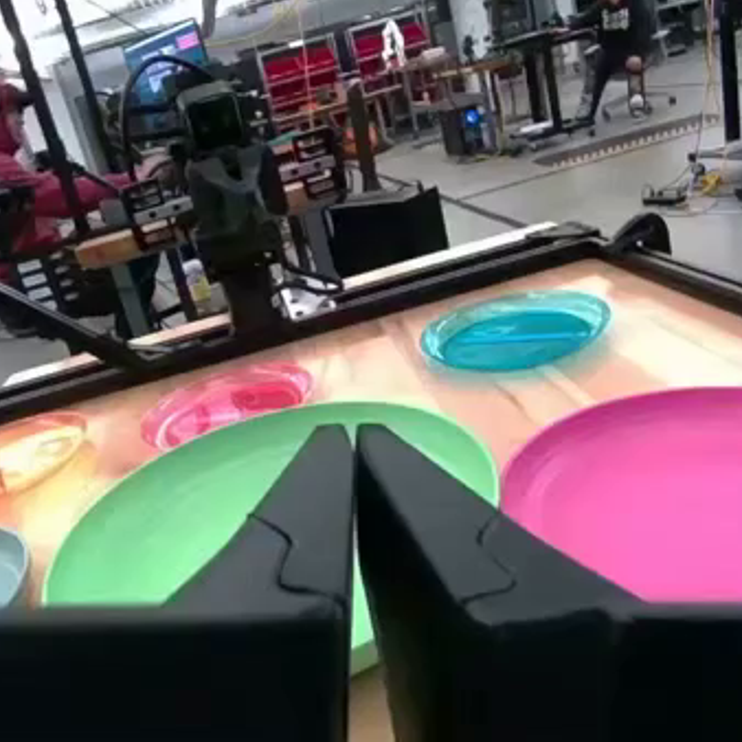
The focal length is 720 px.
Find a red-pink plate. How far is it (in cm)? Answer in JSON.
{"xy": [260, 389], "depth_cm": 63.5}
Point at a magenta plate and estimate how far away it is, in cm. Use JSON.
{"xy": [723, 492], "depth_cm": 35.4}
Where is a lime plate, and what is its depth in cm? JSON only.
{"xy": [161, 523], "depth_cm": 44.0}
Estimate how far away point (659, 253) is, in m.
0.68
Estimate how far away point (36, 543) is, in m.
0.50
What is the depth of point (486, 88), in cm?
473.8
